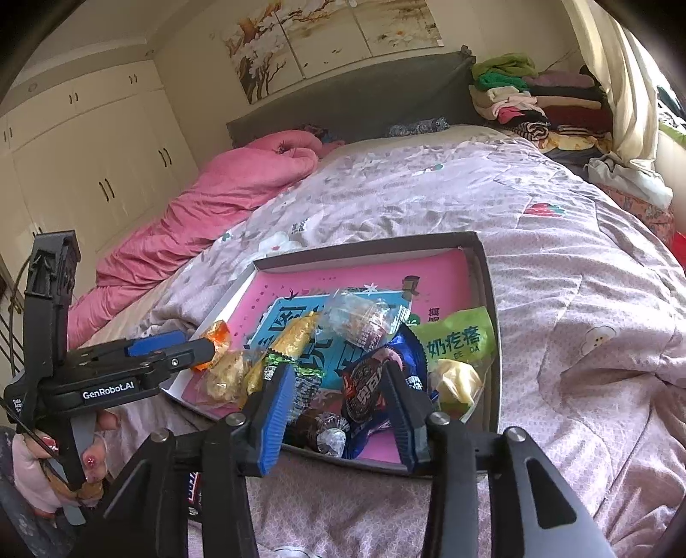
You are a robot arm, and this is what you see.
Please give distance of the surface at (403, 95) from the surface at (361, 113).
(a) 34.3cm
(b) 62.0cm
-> (a) 34.3cm
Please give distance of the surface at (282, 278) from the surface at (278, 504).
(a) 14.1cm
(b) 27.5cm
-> (b) 27.5cm
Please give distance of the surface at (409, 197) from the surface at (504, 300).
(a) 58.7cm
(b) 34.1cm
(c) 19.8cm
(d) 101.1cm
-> (b) 34.1cm
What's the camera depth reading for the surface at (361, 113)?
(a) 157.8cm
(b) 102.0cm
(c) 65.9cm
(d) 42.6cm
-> (a) 157.8cm
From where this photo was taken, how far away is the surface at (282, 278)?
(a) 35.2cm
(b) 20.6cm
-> (a) 35.2cm
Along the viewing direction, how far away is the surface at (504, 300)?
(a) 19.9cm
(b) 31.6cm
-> (a) 19.9cm
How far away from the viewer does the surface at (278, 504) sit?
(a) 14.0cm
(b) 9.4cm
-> (a) 14.0cm
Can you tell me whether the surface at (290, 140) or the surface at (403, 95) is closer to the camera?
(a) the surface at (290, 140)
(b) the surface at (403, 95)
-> (a) the surface at (290, 140)
